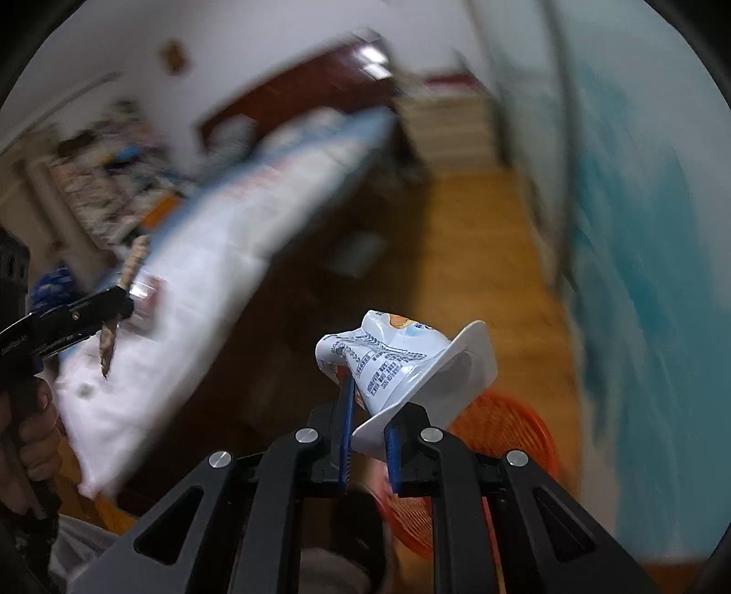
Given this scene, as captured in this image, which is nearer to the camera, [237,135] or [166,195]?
[237,135]

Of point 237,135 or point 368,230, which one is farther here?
point 237,135

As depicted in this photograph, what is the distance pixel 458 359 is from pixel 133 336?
497 millimetres

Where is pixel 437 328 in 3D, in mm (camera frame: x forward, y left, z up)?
(800, -211, -42)

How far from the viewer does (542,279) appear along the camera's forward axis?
2.532 feet

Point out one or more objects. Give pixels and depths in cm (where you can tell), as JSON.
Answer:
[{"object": "dresser", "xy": [448, 123], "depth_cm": 124.3}, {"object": "crushed white plastic cup", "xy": [402, 366], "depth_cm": 10.1}, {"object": "orange mesh basket", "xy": [498, 434]}]

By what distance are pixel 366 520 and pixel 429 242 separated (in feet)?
3.199

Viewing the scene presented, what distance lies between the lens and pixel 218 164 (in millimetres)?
1600

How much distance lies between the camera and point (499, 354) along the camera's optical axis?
2.217ft

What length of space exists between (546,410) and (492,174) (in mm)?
1304

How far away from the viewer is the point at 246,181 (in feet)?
3.179

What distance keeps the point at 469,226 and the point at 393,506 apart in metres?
1.047

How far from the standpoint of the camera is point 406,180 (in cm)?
157.7

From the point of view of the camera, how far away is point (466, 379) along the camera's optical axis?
0.103m

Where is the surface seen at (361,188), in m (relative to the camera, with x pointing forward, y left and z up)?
(0.888, 0.012, 0.425)

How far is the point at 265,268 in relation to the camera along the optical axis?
48.7cm

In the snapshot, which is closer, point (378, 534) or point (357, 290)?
point (378, 534)

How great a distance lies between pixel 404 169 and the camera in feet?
5.055
